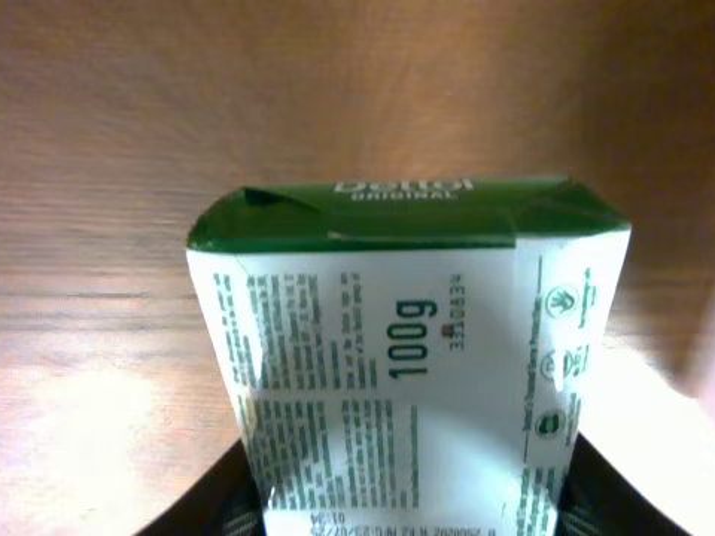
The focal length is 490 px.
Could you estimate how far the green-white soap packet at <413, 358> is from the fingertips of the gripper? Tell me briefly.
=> 0.038 m in a straight line.
